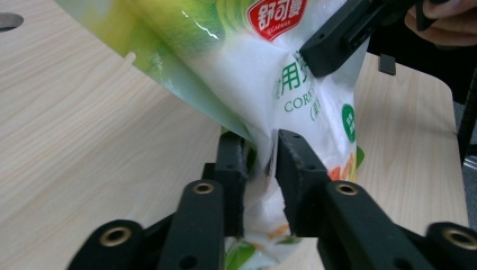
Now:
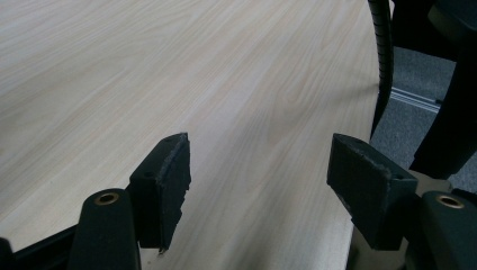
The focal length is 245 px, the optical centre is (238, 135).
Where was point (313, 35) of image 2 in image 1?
[371, 143]
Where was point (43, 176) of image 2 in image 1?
out of view
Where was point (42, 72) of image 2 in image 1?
[12, 213]
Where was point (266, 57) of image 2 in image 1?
hidden
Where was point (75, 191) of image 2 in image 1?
out of view
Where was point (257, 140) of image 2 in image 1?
out of view
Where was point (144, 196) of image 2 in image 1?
on the gripper
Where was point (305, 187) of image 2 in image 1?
out of view
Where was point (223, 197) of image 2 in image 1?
out of view
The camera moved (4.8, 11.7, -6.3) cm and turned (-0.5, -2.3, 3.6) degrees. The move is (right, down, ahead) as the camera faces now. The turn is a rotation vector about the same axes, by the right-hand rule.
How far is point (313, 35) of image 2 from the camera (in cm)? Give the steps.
In image 1: (371, 143)
Lens distortion: small
Corrected for the turn = (371, 143) rotated by (0.5, 2.3, -3.6) degrees = (384, 132)
Shift in y = 132 - 35 = 97 px
Pixels from centre = 132 - 135 = -3 px
Depth = (focal length * move down - pixels from centre * move ahead) / shift = (245 * 11.7 - (-3) * (-6.3)) / 97 = (2866.5 - 18.9) / 97 = 2847.6 / 97 = 29.4 cm
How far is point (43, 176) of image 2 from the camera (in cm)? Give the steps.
In image 1: out of view, so can't triangulate
Depth by eye: about 16.2 cm
